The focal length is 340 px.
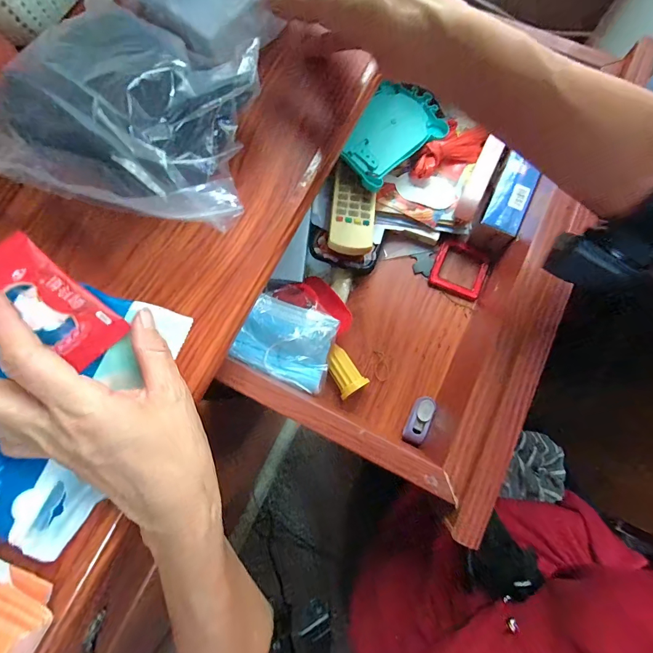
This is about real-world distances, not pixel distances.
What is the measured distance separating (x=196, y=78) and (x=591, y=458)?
25.17 inches

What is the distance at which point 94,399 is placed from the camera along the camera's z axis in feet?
0.626

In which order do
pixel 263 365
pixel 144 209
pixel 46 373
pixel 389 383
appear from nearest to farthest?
pixel 46 373 < pixel 144 209 < pixel 263 365 < pixel 389 383

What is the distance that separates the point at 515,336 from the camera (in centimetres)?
28.0

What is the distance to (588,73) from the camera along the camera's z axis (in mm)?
166

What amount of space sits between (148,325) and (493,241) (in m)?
0.361

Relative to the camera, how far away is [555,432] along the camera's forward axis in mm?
524

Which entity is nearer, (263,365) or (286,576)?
(263,365)

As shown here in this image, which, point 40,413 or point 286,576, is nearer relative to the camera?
point 40,413

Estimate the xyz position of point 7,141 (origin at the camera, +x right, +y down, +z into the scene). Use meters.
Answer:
(-0.203, -0.119, 0.227)

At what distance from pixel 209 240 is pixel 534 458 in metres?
0.427

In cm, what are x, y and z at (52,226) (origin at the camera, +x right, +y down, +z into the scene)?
(-20.5, -7.7, 26.9)

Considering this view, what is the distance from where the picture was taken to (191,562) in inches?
8.64

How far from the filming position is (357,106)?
28.4 centimetres

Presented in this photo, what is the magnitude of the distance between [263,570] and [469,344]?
2.663 feet

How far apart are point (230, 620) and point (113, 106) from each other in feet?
1.073

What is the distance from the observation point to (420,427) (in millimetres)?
370

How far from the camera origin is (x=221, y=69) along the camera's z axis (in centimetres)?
22.3

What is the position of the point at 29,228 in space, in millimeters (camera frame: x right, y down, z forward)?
(-219, -74, 265)

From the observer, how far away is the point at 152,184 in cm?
21.7

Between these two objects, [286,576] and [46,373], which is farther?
[286,576]

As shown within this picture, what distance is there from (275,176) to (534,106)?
179mm

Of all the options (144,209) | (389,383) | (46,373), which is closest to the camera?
(46,373)
